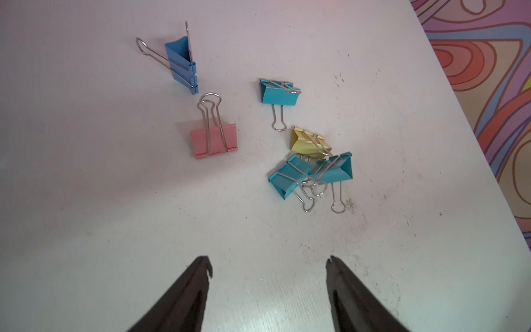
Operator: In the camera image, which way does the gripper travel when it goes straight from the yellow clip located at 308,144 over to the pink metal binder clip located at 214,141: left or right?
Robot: Left
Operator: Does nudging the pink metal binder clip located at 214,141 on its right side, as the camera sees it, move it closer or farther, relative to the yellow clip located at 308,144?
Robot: Farther
